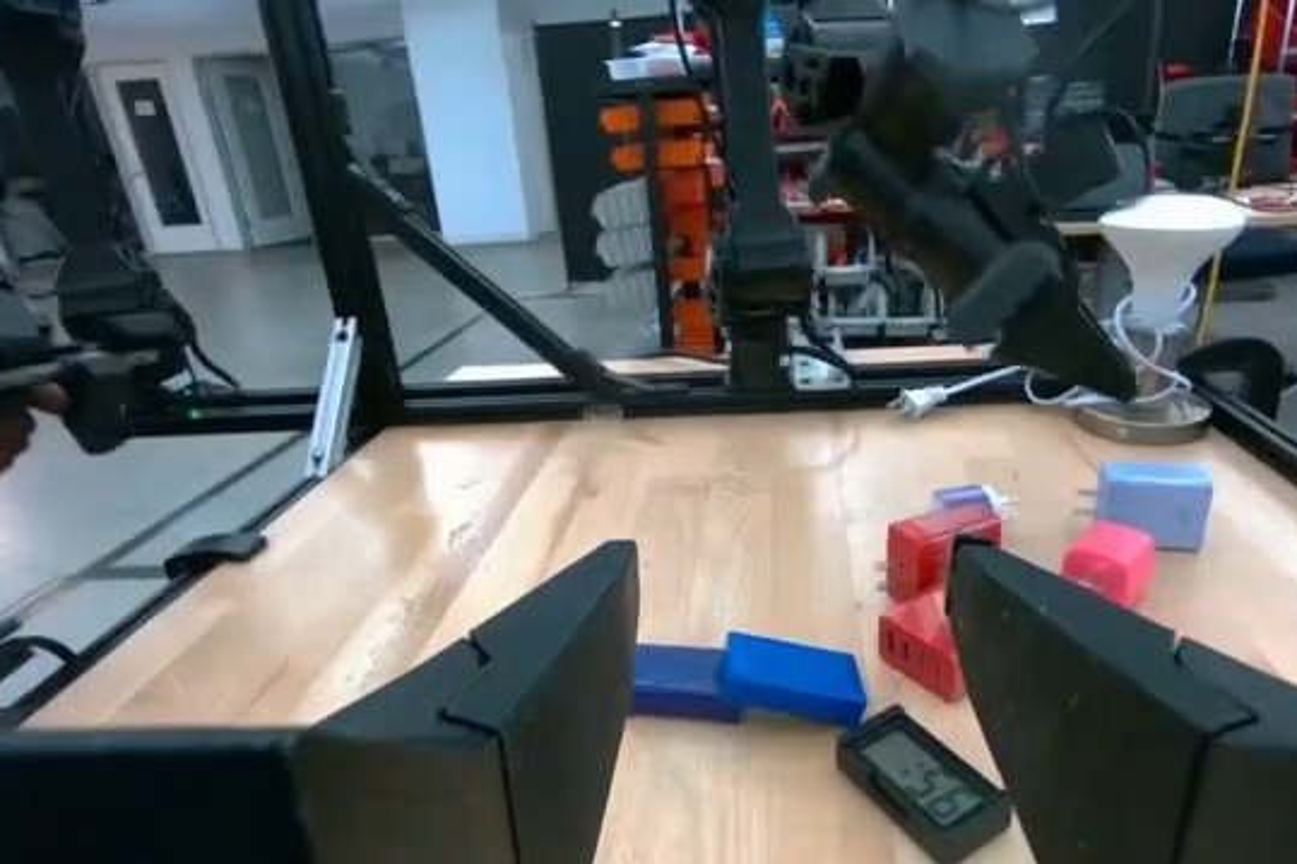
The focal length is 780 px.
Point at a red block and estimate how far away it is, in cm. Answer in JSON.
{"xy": [1110, 557], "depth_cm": 39.3}
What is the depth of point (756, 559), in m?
0.481
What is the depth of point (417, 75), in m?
4.845
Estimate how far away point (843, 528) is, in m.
0.508
